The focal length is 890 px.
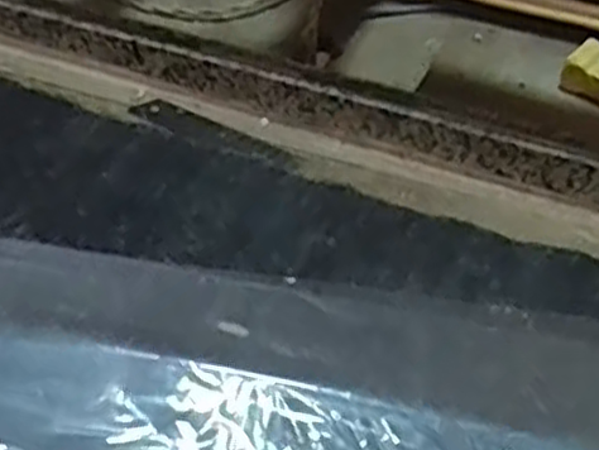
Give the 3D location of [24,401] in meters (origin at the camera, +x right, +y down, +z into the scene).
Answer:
(-0.096, 0.062, 0.309)

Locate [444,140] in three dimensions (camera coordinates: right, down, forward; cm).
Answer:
(7.0, -4.0, 42.8)

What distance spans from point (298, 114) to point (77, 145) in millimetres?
113

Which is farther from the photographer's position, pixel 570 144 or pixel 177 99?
pixel 177 99

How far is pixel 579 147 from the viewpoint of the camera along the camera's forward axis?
16.02 inches

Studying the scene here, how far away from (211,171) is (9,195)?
0.319 feet

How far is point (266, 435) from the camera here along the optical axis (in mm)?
313

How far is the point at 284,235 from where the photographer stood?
1.332 ft

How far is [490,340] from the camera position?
13.86 inches

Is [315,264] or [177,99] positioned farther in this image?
[177,99]

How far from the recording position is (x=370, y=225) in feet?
1.342

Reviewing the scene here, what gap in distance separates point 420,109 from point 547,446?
0.575 ft

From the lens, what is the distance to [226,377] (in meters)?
0.326

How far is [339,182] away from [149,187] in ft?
0.300

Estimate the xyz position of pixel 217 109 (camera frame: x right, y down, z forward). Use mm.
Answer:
(-43, -61, 471)

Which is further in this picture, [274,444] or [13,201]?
[13,201]

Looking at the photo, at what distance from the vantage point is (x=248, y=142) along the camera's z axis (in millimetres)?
451

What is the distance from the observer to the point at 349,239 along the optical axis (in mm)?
404

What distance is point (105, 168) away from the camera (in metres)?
0.439

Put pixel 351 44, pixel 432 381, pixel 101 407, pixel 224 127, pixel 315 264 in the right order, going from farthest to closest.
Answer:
1. pixel 351 44
2. pixel 224 127
3. pixel 315 264
4. pixel 432 381
5. pixel 101 407

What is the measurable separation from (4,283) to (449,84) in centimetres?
24.0

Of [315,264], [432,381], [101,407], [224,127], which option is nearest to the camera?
[101,407]
